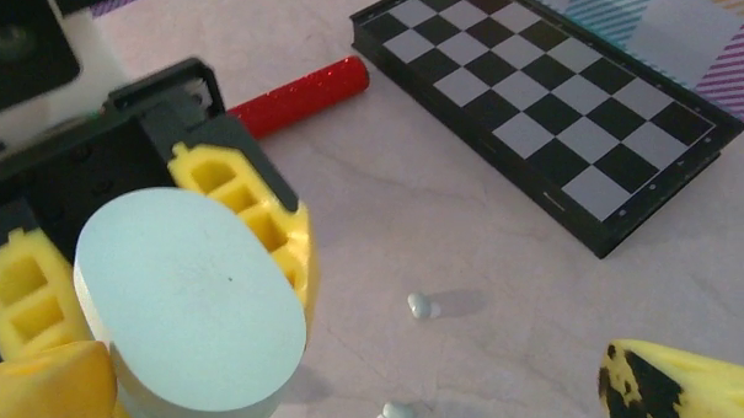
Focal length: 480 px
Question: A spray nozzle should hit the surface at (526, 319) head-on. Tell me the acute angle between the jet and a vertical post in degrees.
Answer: 0°

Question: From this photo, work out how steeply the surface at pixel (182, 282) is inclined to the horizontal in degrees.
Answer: 21°

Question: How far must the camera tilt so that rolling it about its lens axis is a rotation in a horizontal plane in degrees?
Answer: 31°

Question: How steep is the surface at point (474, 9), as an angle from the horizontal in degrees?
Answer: 0°

